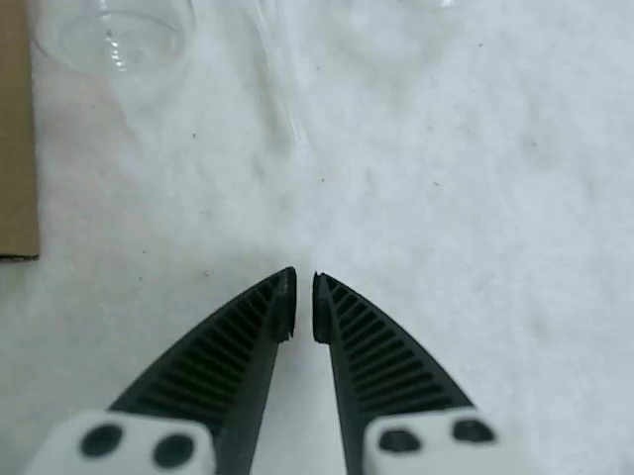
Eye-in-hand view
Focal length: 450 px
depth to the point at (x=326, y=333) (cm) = 12.6
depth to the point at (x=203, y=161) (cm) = 19.1
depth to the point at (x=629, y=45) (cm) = 23.1
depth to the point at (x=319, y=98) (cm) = 20.2
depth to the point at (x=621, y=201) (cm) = 21.9
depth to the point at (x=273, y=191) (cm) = 19.3
